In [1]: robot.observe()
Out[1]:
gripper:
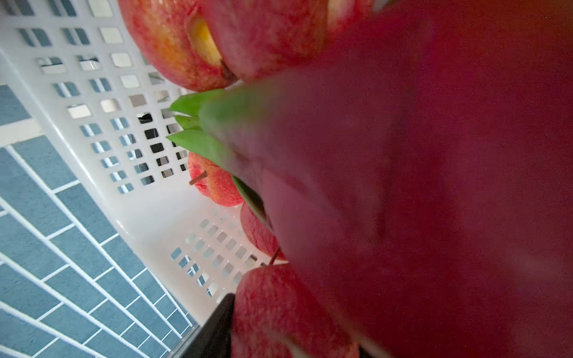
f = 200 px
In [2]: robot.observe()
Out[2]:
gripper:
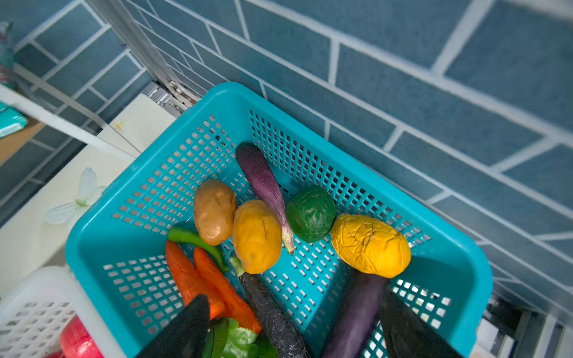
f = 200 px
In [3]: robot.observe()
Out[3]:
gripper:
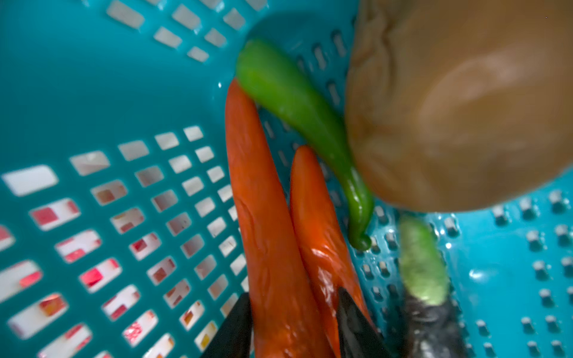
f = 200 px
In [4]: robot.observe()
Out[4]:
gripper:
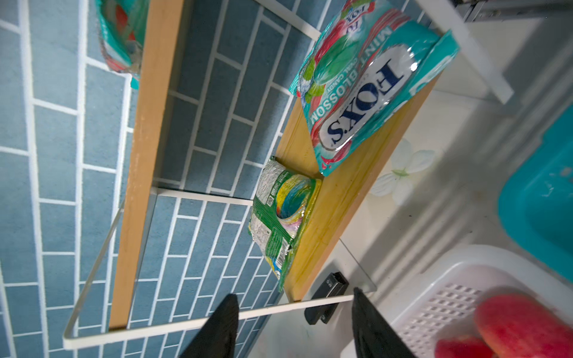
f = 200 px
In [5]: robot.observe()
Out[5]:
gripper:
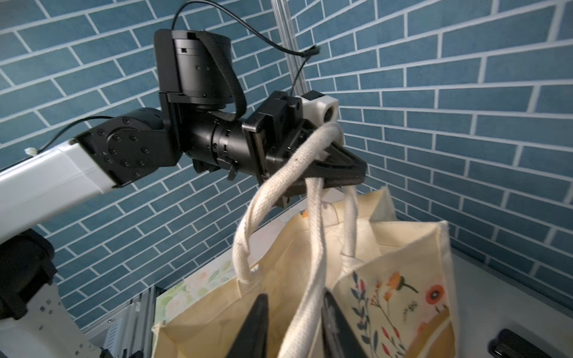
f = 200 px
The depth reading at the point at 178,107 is 19.7 cm.
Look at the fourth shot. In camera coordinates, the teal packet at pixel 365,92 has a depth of 17.4 cm.
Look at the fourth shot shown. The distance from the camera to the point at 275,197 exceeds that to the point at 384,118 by 9.9 cm.
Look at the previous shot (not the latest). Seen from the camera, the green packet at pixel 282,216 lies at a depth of 24.8 cm.
